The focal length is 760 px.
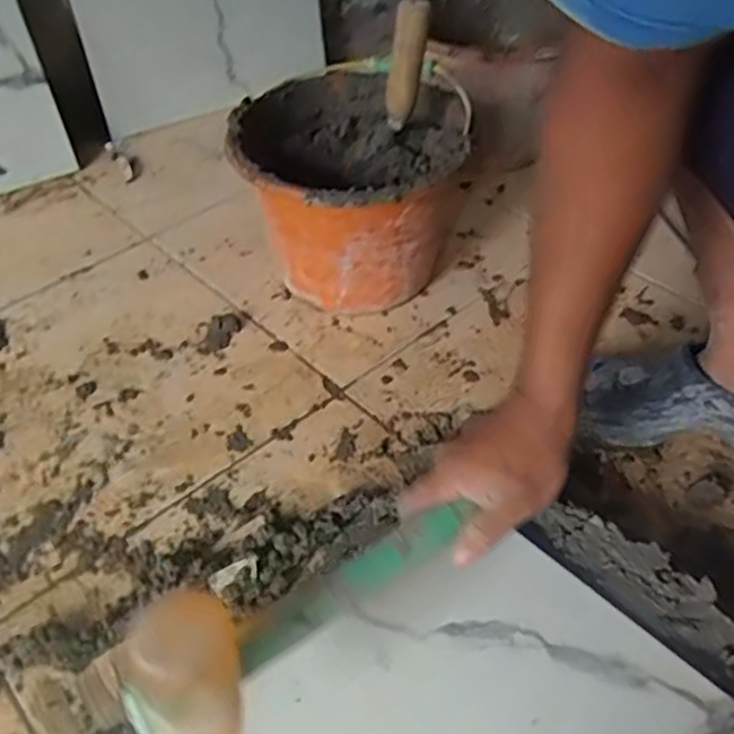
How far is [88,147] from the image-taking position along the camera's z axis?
47.28 inches

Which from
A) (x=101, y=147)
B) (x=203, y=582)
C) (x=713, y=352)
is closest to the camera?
(x=203, y=582)

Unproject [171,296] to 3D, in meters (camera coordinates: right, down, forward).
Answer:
(-0.244, -0.088, 0.940)

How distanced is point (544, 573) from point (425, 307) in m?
0.409

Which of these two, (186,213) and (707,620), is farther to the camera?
(186,213)

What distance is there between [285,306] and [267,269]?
0.079 metres

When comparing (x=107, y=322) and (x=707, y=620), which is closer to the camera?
(x=707, y=620)

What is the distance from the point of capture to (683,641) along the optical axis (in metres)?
0.544

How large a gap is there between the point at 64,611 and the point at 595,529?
1.463ft

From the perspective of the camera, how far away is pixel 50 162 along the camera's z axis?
1.151 m

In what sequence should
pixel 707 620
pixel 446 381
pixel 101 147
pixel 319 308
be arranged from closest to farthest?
pixel 707 620 → pixel 446 381 → pixel 319 308 → pixel 101 147

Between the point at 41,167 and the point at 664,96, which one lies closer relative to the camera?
the point at 664,96

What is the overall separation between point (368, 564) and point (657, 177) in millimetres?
289

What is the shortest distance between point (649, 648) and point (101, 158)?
3.426 feet

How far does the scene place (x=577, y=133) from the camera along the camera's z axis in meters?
0.451

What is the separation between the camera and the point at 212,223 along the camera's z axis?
41.54 inches

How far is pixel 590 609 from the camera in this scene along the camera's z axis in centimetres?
55.9

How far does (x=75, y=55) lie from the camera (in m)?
1.119

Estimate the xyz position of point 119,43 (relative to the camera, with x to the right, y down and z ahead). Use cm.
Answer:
(-37.4, -48.9, 114.2)

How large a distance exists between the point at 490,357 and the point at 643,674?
15.59 inches

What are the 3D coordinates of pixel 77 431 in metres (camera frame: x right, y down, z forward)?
(-0.301, 0.068, 0.786)

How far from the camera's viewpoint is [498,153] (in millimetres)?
1083

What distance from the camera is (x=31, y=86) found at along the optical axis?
109.3 centimetres
